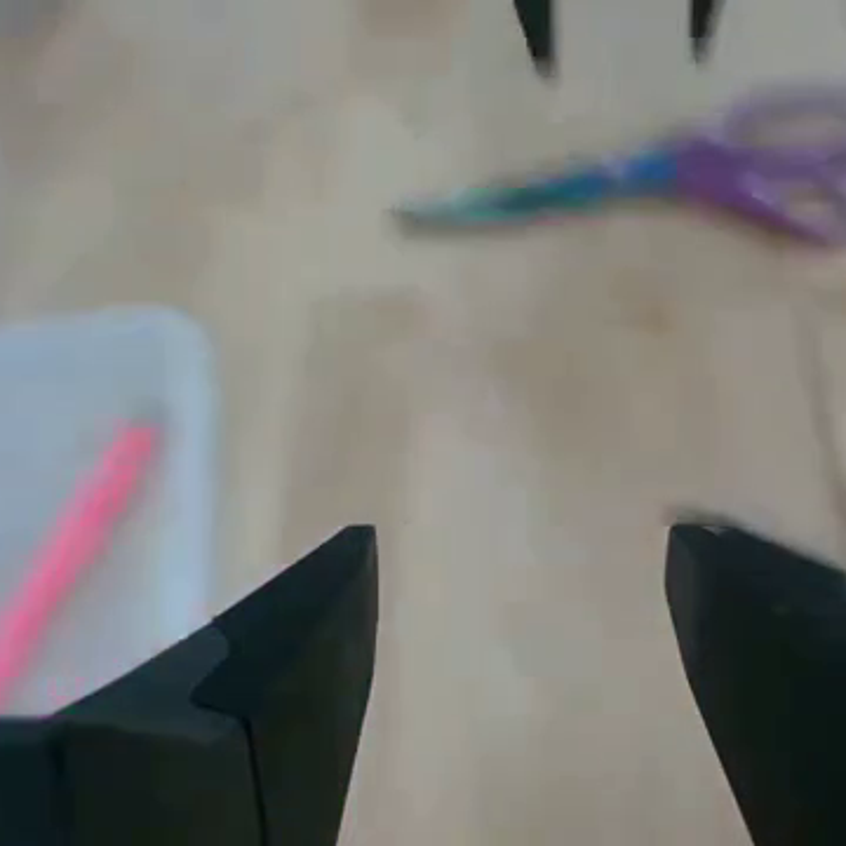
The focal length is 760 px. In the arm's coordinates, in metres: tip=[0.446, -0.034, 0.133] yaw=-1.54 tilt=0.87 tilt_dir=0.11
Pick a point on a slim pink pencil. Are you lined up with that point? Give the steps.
Slim pink pencil: at (71, 548)
Where the gripper would land, going straight down: (541, 717)
Gap right in the picture ≈ -0.159 m
Gap up in the picture ≈ 0.058 m
Picture right, in the arm's axes = (cos(yaw), sin(yaw)) = (cos(-1.54), sin(-1.54)) = (0.031, -1.000)
Picture up, in the arm's axes = (-sin(yaw), cos(yaw)) = (1.000, 0.031)
Move = gap right × picture right + gap up × picture up = -0.159 × (0.031, -1.000) + 0.058 × (1.000, 0.031) = (0.053, 0.161) m
Target = tip + move = (0.446, -0.034) + (0.053, 0.161) = (0.499, 0.127) m
Length of the move = √(0.053² + 0.161²) = 0.169 m
Lined up (within 0.02 m)? 0.169 ≥ 0.02, so no
